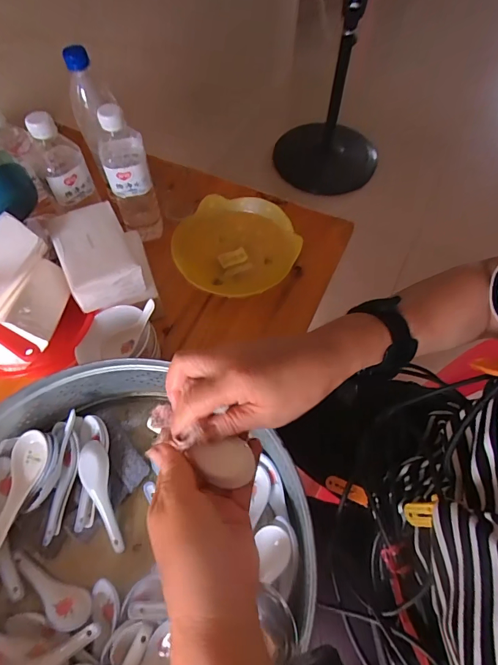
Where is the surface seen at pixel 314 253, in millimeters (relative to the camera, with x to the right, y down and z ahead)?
(107, -130, 653)

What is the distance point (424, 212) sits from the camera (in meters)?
1.935

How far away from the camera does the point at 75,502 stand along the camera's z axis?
47.0 cm

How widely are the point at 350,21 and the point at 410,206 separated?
91.1 centimetres

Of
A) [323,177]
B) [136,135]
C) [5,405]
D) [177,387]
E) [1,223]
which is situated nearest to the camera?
[177,387]

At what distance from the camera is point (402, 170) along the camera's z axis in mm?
1777

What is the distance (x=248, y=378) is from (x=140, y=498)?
27.1 centimetres

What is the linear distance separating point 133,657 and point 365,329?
380 millimetres

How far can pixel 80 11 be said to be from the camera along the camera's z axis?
71.4 cm

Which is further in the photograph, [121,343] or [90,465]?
[121,343]

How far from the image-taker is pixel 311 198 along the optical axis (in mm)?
1458

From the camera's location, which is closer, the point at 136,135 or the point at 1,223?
the point at 1,223

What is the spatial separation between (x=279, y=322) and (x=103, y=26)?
654mm

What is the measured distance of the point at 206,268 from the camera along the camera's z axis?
1.987 ft

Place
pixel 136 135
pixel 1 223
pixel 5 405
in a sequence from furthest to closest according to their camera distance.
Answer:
pixel 136 135 > pixel 1 223 > pixel 5 405

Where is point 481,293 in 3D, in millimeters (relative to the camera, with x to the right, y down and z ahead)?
(222, -37, 382)

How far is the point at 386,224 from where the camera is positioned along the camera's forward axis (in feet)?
5.969

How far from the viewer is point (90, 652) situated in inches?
15.60

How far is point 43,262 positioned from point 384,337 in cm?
45.1

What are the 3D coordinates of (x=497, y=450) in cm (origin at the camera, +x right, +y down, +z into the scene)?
(18.8, 8.9, 30.2)

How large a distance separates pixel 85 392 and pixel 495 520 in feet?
1.426

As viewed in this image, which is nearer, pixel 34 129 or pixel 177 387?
pixel 177 387

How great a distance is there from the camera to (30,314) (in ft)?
1.559
